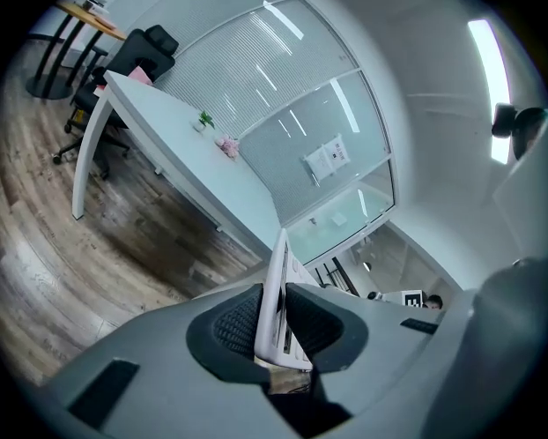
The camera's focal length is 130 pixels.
Give the depth of the point at (318, 108) relative to the camera. Report lengths in metres.
Answer: roughly 1.09 m
Of the two, the point at (358, 271) and the point at (316, 162), which one is farther back?
Answer: the point at (358, 271)
checking depth order, the point at (305, 131) or the point at (389, 240) nearer the camera?
Answer: the point at (305, 131)
What distance is the point at (387, 281) from the camera at in metres?
Answer: roughly 4.44 m
Looking at this photo, what's the depth of the point at (234, 140) in metres?
Answer: roughly 0.75 m
Based on this photo, what's the distance between the point at (234, 140) and the point at (389, 240) in metres?
Answer: roughly 5.59 m
